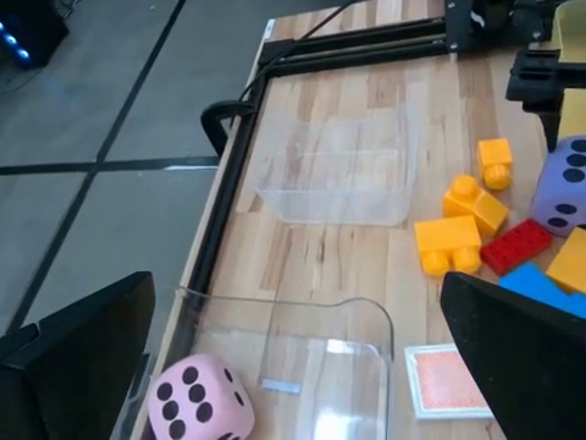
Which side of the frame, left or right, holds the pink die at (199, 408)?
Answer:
left
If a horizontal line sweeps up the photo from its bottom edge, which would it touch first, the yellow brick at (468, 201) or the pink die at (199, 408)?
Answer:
the pink die
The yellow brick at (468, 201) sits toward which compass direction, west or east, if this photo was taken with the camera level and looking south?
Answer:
west
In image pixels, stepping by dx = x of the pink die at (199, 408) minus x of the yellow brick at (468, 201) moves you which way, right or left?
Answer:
left
